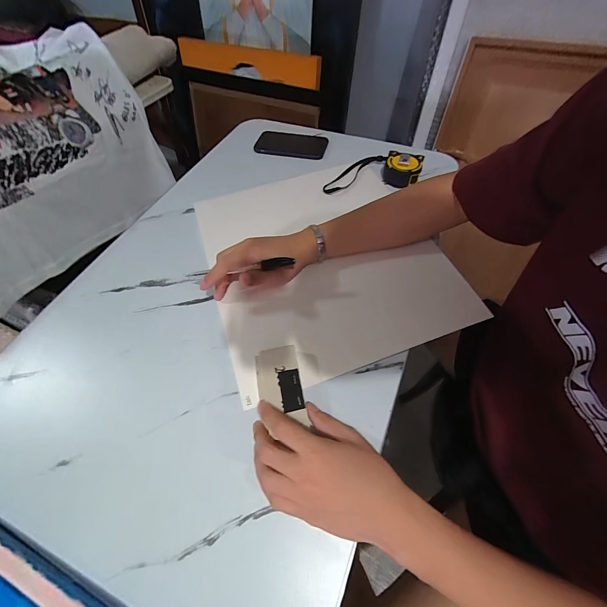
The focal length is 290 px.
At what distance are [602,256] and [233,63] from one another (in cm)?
131.6

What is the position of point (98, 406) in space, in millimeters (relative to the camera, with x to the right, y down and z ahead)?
(-247, 124, 354)

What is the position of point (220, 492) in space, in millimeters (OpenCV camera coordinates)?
(-86, 196, 305)

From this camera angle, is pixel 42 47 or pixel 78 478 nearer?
pixel 78 478

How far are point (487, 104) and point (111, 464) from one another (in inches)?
42.99

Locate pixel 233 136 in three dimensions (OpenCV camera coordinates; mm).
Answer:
(-153, -364, 641)

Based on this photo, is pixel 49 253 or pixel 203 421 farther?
pixel 49 253

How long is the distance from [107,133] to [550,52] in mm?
1038

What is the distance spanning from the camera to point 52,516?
29.5 cm

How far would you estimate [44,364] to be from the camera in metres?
0.382

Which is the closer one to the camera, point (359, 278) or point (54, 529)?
point (54, 529)

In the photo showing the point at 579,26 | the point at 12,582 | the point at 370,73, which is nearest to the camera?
the point at 12,582

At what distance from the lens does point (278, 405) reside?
12.73 inches

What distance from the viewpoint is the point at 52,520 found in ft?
0.961

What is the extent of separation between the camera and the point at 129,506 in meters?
0.304

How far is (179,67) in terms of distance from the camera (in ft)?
3.804

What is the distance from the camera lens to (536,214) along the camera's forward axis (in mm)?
326

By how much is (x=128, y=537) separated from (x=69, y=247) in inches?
20.35

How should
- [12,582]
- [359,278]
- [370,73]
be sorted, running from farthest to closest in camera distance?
1. [370,73]
2. [359,278]
3. [12,582]

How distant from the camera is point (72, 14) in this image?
1.473 metres

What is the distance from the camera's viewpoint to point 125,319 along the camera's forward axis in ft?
1.348

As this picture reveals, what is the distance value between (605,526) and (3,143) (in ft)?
2.834

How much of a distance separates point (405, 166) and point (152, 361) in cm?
51.4
